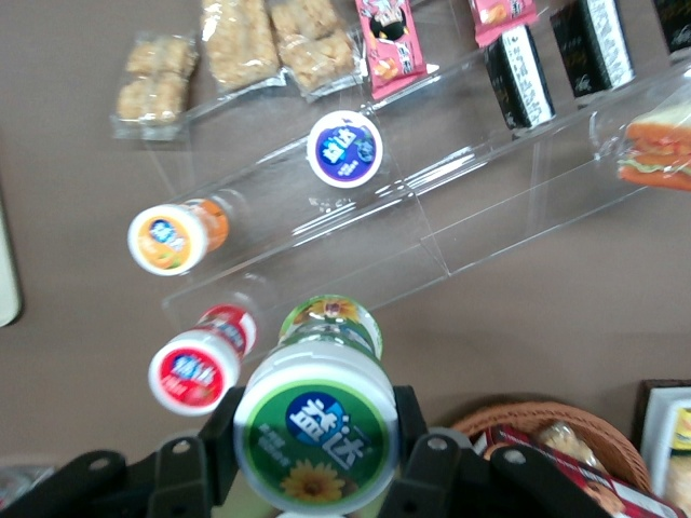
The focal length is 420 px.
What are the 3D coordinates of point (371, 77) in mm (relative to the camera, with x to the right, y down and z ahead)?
(21, -174, 395)

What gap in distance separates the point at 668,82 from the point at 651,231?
23.5 cm

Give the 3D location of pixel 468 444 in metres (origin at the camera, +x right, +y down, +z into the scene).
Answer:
(0.031, 0.048, 0.108)

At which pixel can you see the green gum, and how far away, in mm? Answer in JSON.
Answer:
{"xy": [316, 432], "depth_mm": 131}

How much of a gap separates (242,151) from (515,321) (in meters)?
0.383

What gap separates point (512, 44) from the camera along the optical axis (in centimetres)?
31.0

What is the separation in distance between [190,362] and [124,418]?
1.188 feet

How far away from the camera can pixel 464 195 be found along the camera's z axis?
18.79 inches

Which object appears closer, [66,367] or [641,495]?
[641,495]

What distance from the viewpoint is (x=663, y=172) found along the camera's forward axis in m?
0.291

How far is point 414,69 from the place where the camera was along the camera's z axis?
0.393m

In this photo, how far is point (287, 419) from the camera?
130 millimetres

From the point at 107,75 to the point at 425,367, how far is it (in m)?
0.504

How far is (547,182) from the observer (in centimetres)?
47.2

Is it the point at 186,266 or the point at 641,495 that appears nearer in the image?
the point at 186,266

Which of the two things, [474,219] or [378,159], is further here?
[474,219]

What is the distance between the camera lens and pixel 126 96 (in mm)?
426

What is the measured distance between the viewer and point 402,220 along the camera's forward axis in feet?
1.590
